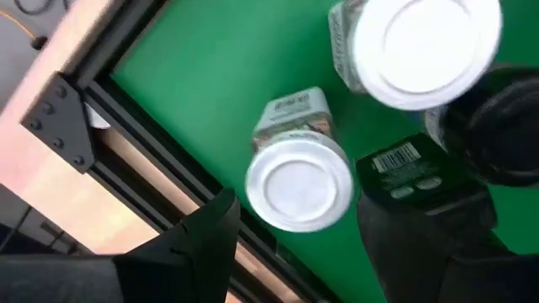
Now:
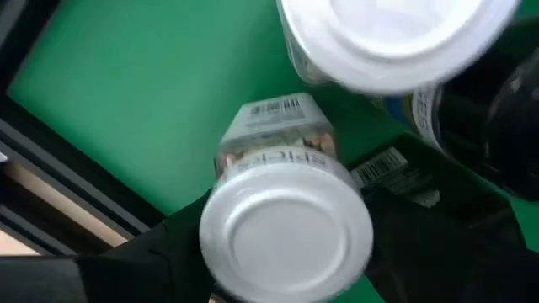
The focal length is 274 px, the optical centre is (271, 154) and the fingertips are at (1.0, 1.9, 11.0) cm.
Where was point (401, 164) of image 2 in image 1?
[414, 155]
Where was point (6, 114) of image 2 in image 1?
[110, 90]
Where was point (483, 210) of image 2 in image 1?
[465, 192]
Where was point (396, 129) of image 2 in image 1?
[415, 129]
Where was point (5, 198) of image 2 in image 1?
[100, 156]
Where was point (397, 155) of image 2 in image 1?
[411, 148]
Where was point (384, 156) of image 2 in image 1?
[401, 149]
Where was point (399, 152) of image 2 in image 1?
[413, 146]
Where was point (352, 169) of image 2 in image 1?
[373, 157]
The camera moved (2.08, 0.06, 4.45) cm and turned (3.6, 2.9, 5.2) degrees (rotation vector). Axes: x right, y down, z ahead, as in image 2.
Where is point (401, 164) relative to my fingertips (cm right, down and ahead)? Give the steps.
In image 1: (414, 155)
Lens distortion: small
Without the rotation = (414, 155) rotated by (-3.6, -2.9, -5.2) degrees = (397, 160)
Parallax in x = 397 − 401 = -4 px, too small to triangulate
Depth ≈ 14.3 cm
Right of the camera = (x − centre x) × depth / focal length = (401 − 271) × 14.3 / 274 = 6.8 cm
Down from the camera = (y − centre y) × depth / focal length = (164 − 154) × 14.3 / 274 = 0.5 cm
Offset = (right, down, depth) − fingertips = (6.8, 0.5, 14.3) − (1.0, 1.9, 11.0) = (5.8, -1.4, 3.3) cm
Is that point where the fingertips would close? no
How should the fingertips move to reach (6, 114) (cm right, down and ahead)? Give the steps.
In image 1: (110, 90)
Lens distortion: small
Without the rotation = (110, 90) rotated by (-3.6, -2.9, -5.2) degrees = (88, 122)
Parallax in x = 88 − 6 = 82 px
Pixels from centre = 88 − 271 = -183 px
Depth = (focal length × move right − pixels from centre × move ahead) / parallax = (274 × 2.08 − (-183) × 4.45) / 82 = (569.92 − (-814.35)) / 82 = 1384.27 / 82 = 16.9 cm
Right of the camera ≈ -16.6 cm
Down from the camera ≈ -2.5 cm
Offset = (right, down, depth) − fingertips = (-16.6, -2.5, 16.9) − (1.0, 1.9, 11.0) = (-17.6, -4.4, 5.9) cm
Is that point where the fingertips would close? no
